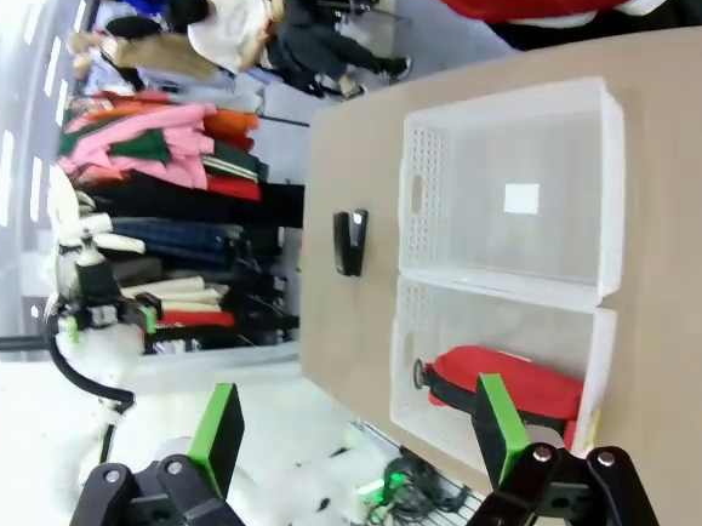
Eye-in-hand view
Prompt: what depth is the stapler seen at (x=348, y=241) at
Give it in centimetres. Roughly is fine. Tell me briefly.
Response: Maybe 76 cm.

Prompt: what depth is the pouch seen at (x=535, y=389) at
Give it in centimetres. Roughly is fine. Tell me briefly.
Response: Maybe 41 cm.

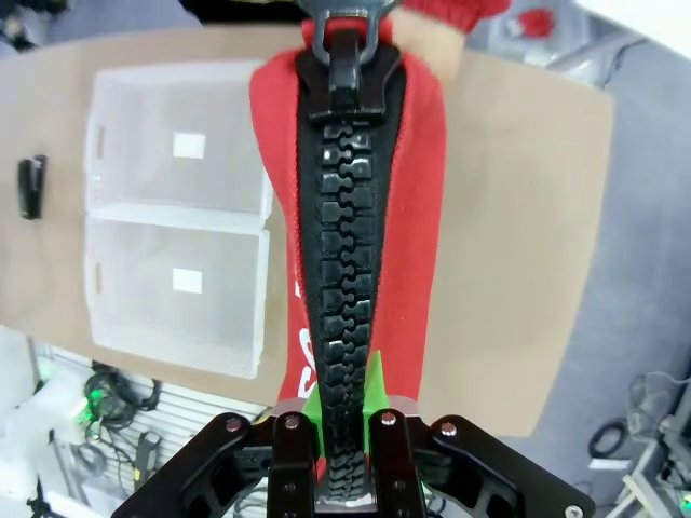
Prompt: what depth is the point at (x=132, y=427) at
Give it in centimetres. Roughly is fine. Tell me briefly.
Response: Maybe 81 cm.

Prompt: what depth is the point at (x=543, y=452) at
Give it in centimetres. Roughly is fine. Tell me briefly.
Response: Maybe 164 cm.

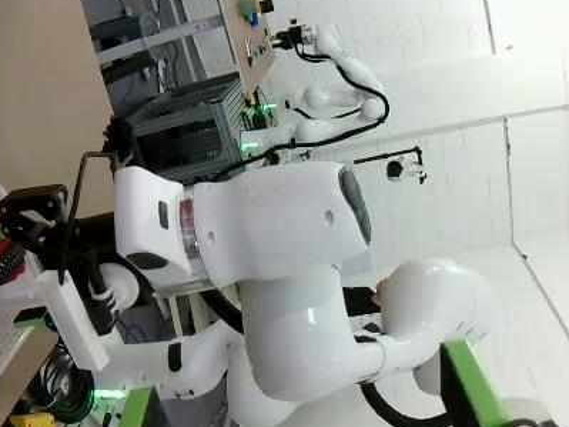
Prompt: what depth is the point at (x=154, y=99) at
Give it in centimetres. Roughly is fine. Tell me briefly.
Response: Maybe 301 cm.

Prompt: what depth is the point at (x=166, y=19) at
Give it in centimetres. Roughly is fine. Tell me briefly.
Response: Maybe 384 cm.

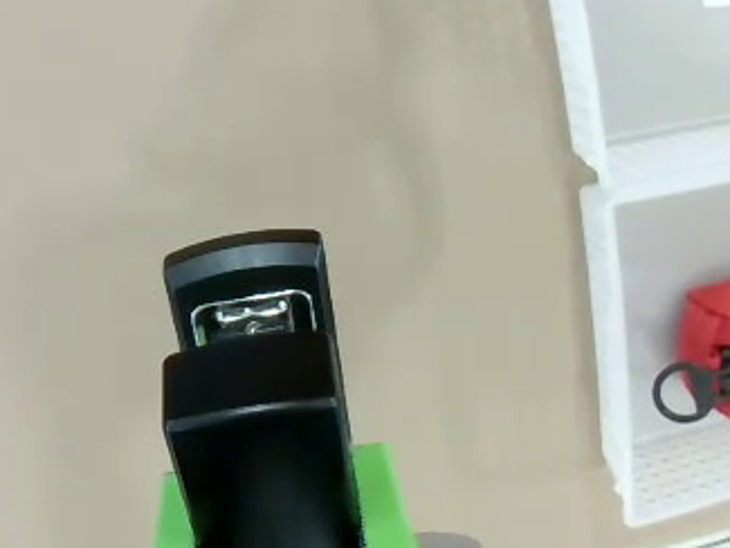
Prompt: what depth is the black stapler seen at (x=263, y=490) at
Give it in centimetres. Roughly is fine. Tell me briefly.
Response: Maybe 12 cm.

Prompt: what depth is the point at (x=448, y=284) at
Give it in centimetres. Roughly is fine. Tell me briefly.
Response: Maybe 50 cm.

